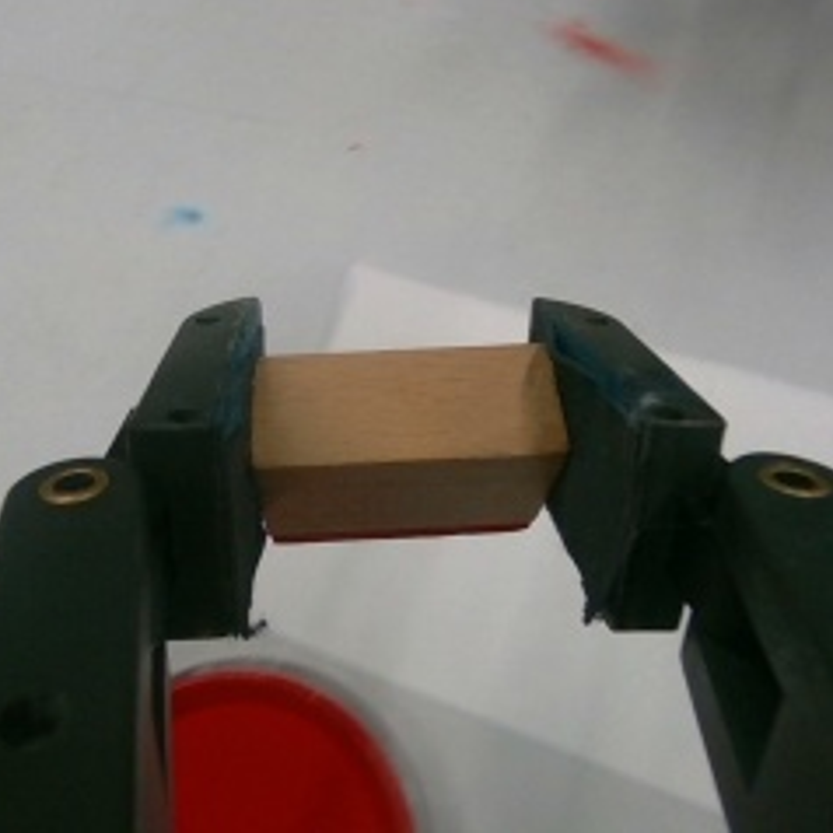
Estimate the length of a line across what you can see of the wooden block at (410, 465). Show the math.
True span ≈ 2.2 cm
Edges: (405, 350), (413, 532)
Span in the image = √((413 − 405)² + (532 − 350)²) = 182 px
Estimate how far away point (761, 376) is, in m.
0.20
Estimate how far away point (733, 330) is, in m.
0.21
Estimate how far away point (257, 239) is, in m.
0.24
